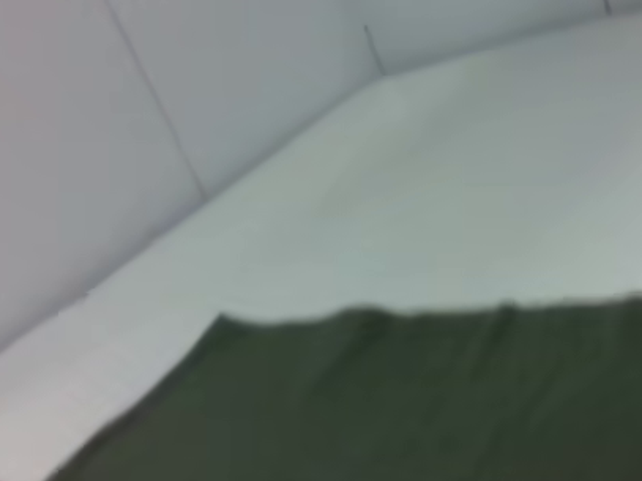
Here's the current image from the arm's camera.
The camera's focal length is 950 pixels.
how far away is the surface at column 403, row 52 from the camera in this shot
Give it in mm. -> 1337 millimetres
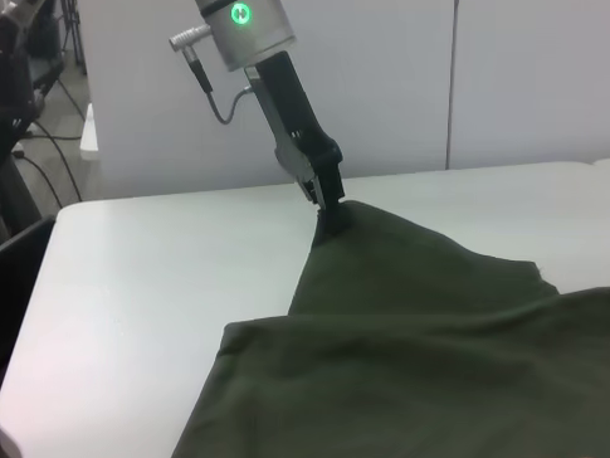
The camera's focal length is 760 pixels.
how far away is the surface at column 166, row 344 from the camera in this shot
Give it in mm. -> 534 millimetres
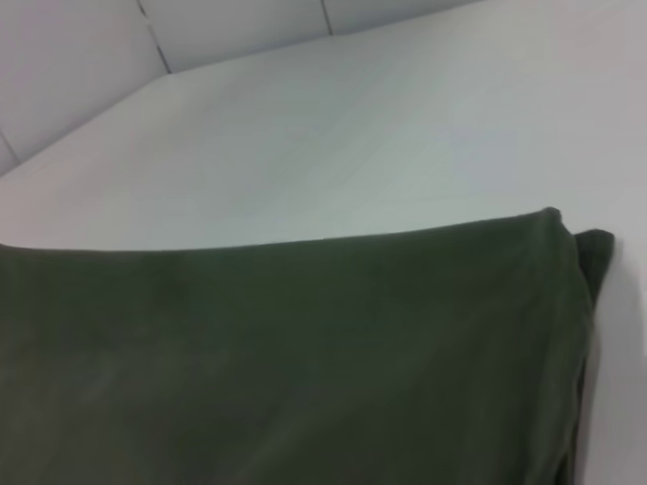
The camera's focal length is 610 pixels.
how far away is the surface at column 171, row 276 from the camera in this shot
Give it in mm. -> 443 millimetres
